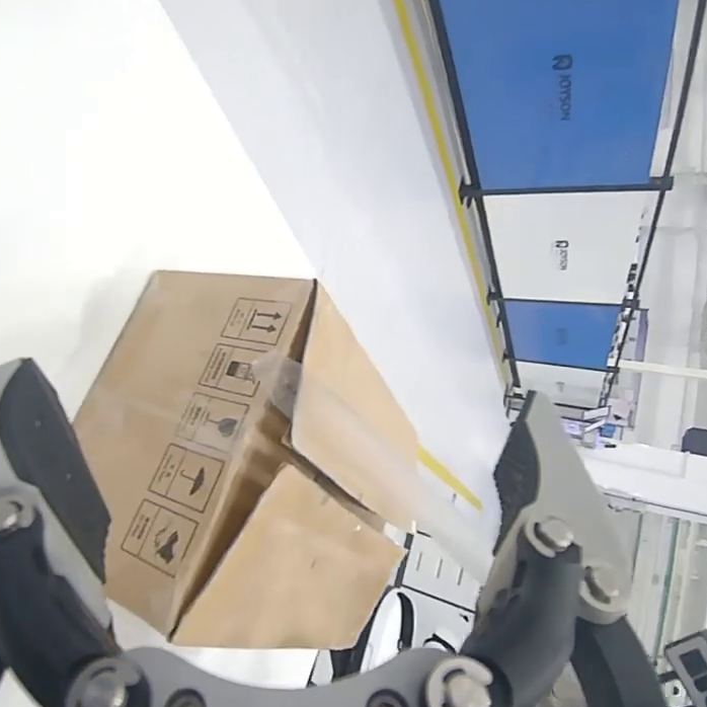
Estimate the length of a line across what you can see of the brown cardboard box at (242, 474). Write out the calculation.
Actual size ≈ 24.9 cm
Edges: (233, 646), (254, 277)
Size in pixels = √((254 - 233)² + (646 - 277)²) = 370 px
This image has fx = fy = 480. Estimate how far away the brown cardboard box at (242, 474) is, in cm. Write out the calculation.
Distance = focal length × actual size / size in pixels = 480 × 24.9 / 370 = 32.3 cm
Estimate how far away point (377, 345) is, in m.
2.369
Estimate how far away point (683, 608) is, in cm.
551.8
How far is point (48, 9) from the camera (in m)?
0.307
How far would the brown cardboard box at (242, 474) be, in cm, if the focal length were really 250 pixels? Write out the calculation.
Distance = focal length × actual size / size in pixels = 250 × 24.9 / 370 = 16.8 cm
